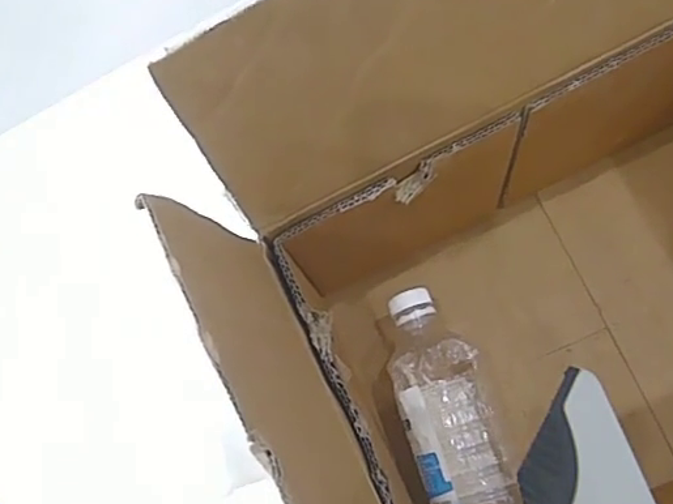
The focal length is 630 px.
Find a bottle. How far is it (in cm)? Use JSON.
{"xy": [443, 402], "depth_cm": 41.4}
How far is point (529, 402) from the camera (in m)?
0.44
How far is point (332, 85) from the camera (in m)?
0.28
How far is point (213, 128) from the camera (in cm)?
26.1
